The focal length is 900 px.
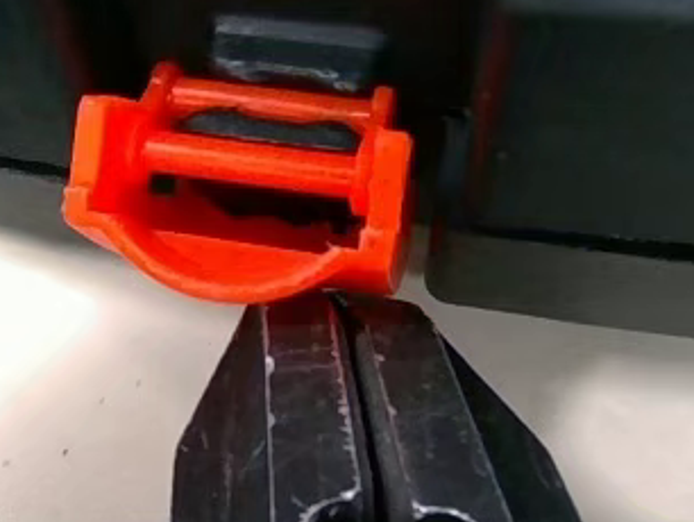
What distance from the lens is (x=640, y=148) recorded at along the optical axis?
2.67 inches

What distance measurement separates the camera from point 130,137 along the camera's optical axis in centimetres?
7.2

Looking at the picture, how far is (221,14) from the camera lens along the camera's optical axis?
0.239 feet

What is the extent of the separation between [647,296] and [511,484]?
1.20 inches

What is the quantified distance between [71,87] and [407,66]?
0.090ft

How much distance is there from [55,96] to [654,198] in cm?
4.9

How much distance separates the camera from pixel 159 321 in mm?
116

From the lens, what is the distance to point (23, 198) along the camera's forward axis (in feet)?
0.352

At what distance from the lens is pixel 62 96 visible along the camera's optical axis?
74mm

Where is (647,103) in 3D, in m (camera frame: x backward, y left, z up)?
(-0.064, -0.020, 0.011)

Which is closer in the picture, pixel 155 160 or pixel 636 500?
pixel 155 160

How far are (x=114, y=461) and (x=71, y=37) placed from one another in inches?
2.33

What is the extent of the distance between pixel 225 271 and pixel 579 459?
4.5 centimetres

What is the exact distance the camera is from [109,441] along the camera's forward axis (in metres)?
0.111

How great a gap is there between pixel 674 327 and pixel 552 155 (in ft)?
0.119

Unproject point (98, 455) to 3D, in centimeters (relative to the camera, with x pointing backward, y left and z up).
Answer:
(-11.0, 3.1, -2.4)

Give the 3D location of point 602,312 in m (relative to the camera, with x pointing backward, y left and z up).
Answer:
(-0.095, -0.026, -0.005)

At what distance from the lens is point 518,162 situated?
71 mm

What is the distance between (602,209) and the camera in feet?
0.248

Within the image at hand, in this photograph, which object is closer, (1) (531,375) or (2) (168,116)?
(2) (168,116)
